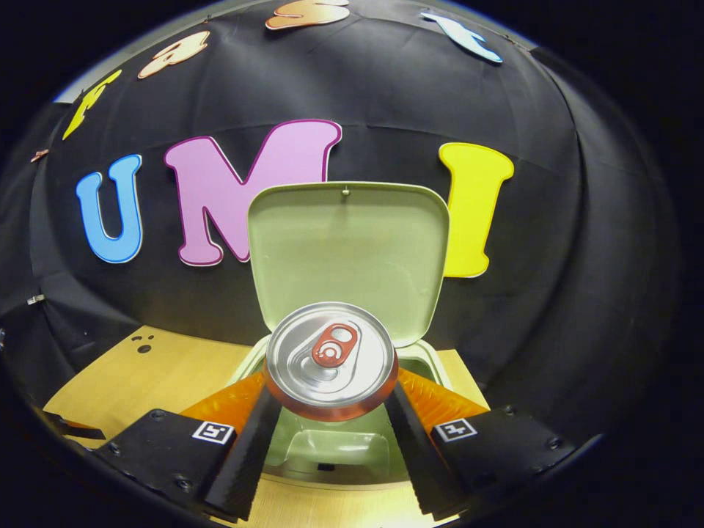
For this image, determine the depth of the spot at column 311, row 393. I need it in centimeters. The camera is 7.1 cm from the spot at column 311, row 393.
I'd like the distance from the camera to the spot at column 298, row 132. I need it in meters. Depth: 0.332 m.
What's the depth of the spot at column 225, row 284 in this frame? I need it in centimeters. It's 46.1 cm away.
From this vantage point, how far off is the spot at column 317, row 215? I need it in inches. The spot at column 317, row 215 sits about 8.2 in away.
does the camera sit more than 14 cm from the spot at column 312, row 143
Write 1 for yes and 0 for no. 1
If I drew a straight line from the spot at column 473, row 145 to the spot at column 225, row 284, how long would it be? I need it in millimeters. Best guess: 597 mm.
